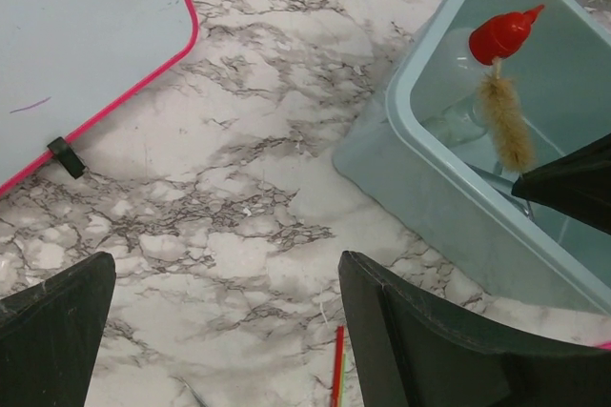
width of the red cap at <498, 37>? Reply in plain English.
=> The red cap at <498, 37> has a width of 3.0cm.
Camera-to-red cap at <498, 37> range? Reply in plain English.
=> The estimated depth of the red cap at <498, 37> from the camera is 32.2cm.
